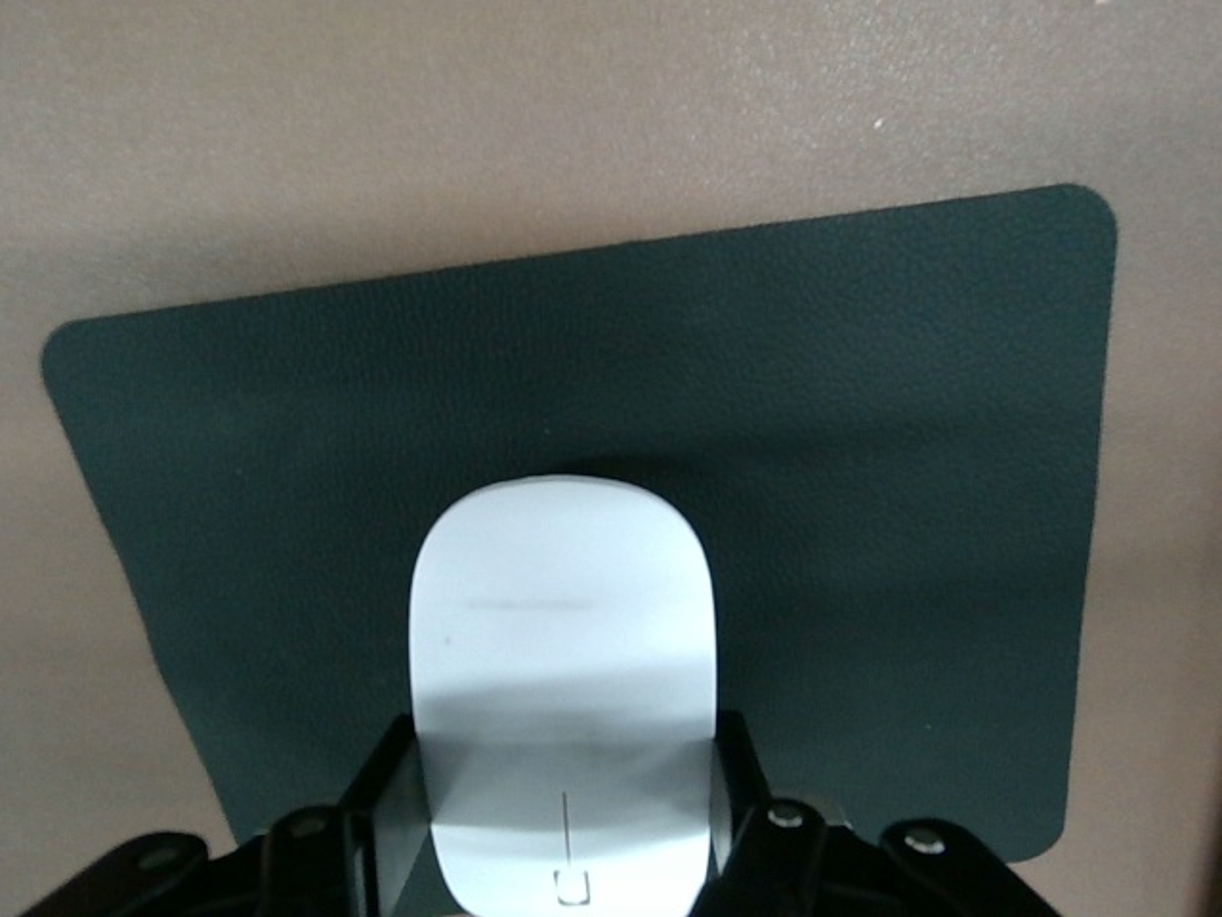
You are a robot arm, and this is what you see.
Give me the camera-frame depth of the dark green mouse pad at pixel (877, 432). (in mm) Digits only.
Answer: 148
